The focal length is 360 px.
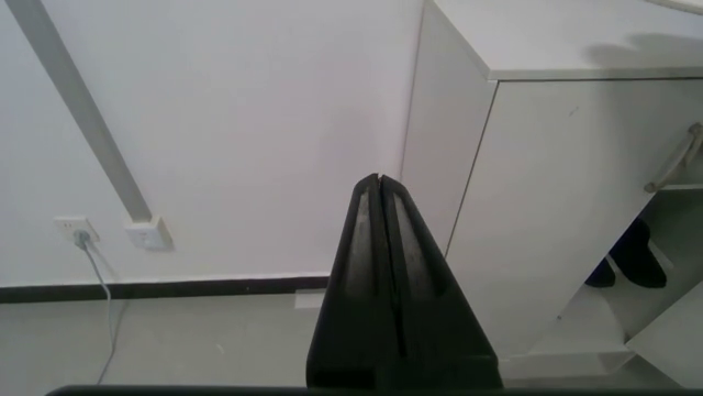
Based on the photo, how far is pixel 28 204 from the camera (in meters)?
0.842

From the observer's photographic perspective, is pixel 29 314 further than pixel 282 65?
Yes

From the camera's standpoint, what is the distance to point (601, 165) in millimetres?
444

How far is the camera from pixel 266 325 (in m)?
1.063

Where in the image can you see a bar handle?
(680,165)

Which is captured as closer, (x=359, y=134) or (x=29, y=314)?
(x=359, y=134)

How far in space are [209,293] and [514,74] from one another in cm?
104.3

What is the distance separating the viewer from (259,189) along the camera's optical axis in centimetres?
84.6

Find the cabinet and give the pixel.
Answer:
(549, 198)

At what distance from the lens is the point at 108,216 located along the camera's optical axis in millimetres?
879

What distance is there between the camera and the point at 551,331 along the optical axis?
2.951 feet

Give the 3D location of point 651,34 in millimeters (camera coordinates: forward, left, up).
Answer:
(405, -348, 192)

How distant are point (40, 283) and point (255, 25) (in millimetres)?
1032

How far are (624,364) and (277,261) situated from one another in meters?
1.029

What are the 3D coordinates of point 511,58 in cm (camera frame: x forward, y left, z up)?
(36.3, -16.6, 14.6)

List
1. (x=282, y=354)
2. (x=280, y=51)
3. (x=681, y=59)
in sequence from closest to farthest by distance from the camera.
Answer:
(x=681, y=59)
(x=280, y=51)
(x=282, y=354)

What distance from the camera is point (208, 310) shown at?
108.9 centimetres

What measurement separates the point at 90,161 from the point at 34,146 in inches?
4.12

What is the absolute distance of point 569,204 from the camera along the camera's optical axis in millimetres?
489
